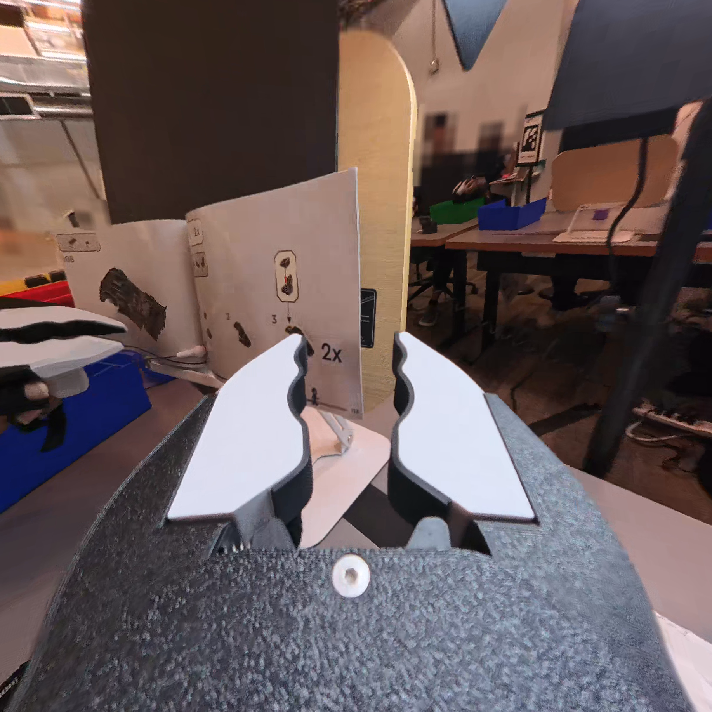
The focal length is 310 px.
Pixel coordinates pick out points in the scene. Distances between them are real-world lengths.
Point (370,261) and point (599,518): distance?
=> 17.2 cm
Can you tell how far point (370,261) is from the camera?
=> 20.2 cm
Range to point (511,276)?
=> 204.7 cm
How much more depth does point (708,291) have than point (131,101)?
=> 182.6 cm
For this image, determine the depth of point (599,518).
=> 6.2 cm
